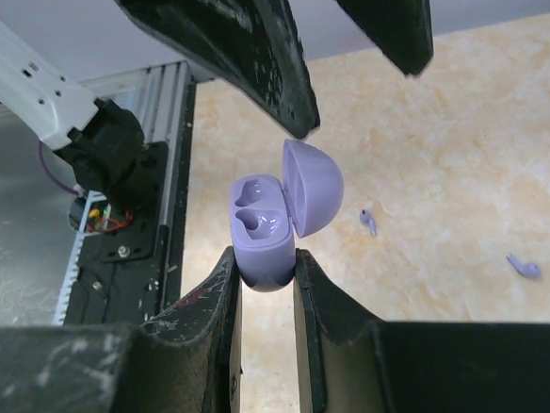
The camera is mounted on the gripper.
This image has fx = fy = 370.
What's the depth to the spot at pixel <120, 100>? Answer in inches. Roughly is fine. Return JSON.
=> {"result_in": 26}
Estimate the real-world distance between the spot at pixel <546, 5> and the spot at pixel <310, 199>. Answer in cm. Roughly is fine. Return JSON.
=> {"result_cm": 79}
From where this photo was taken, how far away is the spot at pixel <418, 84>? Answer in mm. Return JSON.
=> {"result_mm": 548}
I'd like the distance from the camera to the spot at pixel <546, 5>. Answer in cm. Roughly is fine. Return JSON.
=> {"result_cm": 64}
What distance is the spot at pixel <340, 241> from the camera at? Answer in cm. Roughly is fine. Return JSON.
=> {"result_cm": 43}
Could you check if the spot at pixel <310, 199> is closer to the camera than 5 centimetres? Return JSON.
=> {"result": false}
